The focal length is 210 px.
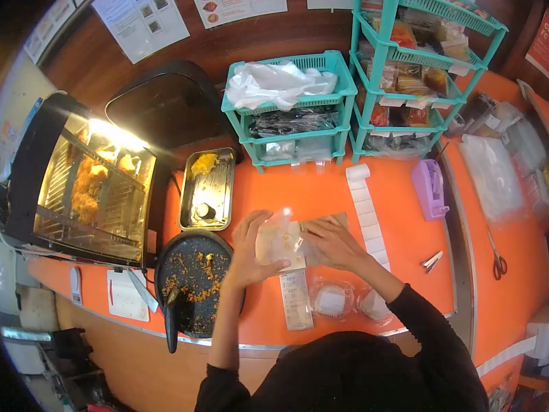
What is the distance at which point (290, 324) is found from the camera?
0.558m

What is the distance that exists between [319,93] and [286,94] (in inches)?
2.83

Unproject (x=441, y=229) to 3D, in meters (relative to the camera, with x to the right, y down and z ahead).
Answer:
(0.571, 0.079, 0.559)

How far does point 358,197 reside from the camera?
0.660 m

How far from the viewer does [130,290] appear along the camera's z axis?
67.9 cm

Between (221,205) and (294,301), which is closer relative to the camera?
(294,301)

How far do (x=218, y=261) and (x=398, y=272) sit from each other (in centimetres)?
57.1

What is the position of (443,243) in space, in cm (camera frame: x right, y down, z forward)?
(56.4, 12.3, 53.3)

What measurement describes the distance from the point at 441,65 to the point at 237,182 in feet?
2.452

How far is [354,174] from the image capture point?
0.653 meters

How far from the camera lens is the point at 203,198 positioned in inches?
30.06

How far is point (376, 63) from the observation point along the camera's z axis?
1.034ft

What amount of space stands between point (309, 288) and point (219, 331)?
30.2 centimetres

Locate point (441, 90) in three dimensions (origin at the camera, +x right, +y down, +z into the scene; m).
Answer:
(0.441, -0.327, 0.375)

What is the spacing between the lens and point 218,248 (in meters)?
0.642

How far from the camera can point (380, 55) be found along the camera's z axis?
0.953 feet

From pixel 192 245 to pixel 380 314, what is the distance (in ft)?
2.031

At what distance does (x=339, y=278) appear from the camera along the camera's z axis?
1.790ft

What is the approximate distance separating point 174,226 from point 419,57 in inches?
35.09
